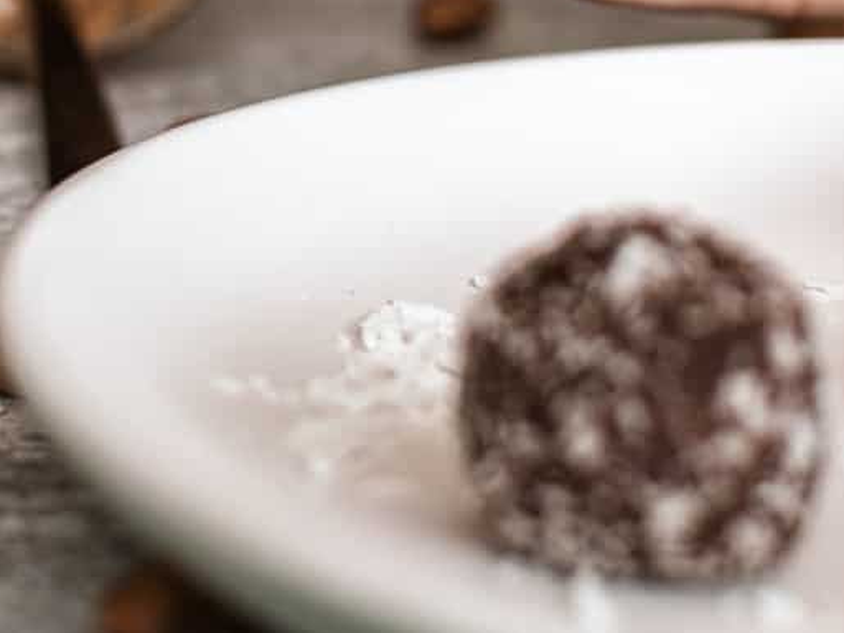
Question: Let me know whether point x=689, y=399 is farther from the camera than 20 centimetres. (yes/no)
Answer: yes

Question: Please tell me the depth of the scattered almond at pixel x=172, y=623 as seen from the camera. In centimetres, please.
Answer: 27.3

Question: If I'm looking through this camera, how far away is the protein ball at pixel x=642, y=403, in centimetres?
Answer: 26.5

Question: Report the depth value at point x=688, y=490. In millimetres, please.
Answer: 264

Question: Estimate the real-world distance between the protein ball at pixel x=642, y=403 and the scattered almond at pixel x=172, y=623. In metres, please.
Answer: 0.045

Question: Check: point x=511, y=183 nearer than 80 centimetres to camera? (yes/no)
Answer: yes

